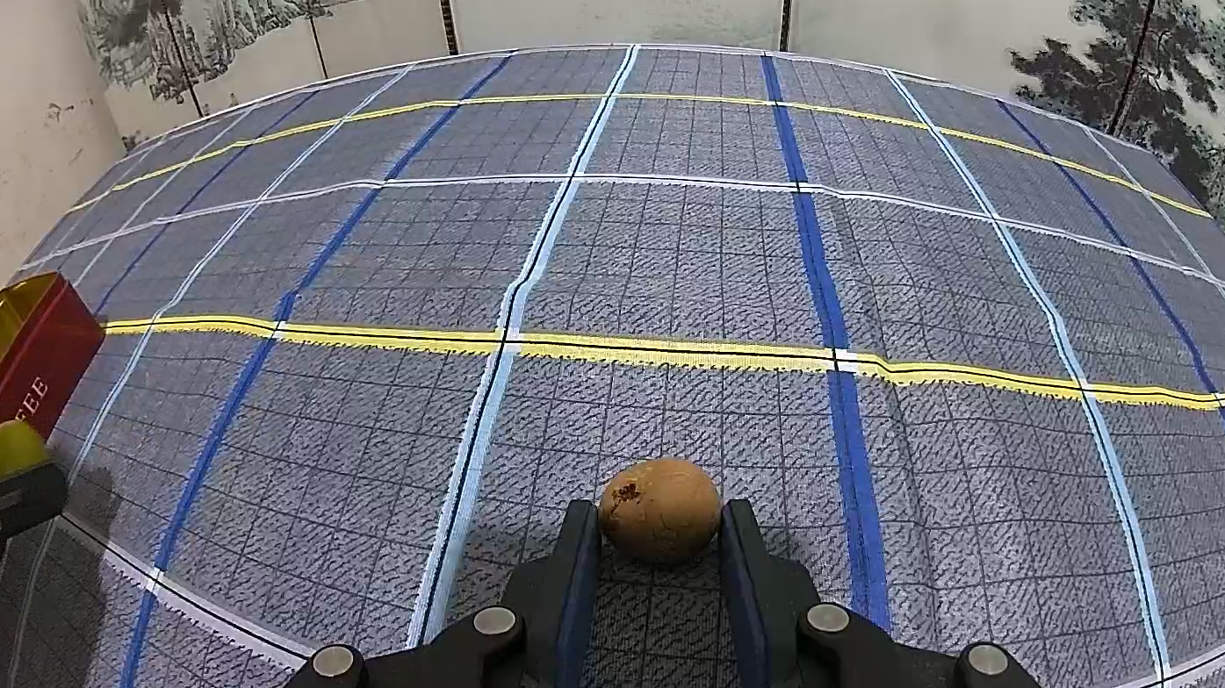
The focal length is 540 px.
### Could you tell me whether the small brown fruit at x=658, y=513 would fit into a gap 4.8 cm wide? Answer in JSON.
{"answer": true}

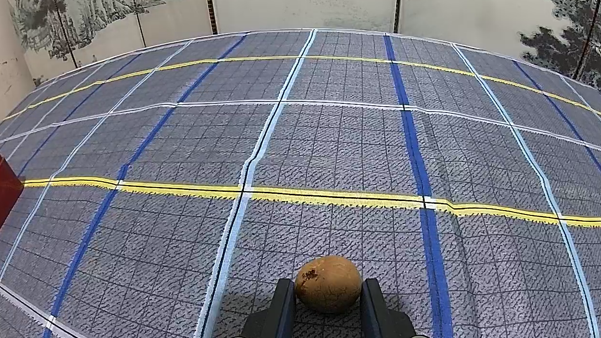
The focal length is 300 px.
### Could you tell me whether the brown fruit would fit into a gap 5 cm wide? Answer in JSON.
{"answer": true}

